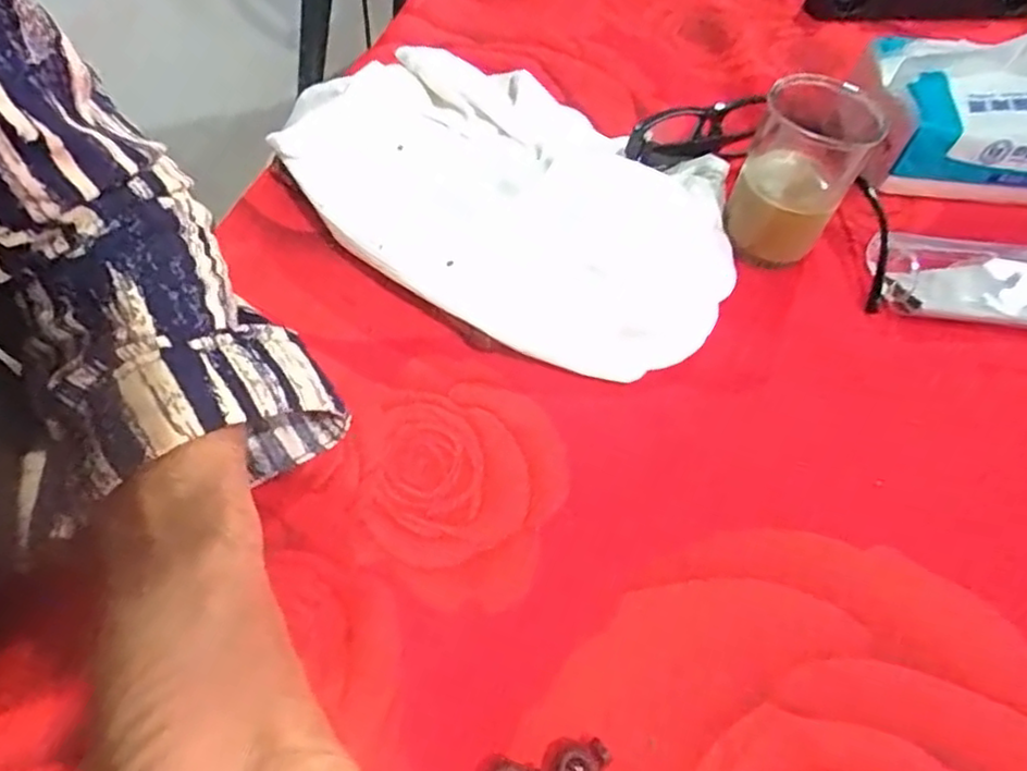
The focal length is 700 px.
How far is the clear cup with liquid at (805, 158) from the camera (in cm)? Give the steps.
Edges: (848, 83), (736, 255)
Real size ≈ 10.1 cm
Size in the image = √((848 − 736)² + (255 − 83)²) = 205 px
Distance = focal length × real size / size in the image = 700 × 10.1 / 205 = 34.5 cm
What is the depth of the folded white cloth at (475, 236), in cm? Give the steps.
Edges: (293, 106), (725, 299)
Real size ≈ 24.0 cm
Size in the image = √((725 − 293)² + (299 − 106)²) = 473 px
Distance = focal length × real size / size in the image = 700 × 24.0 / 473 = 35.5 cm
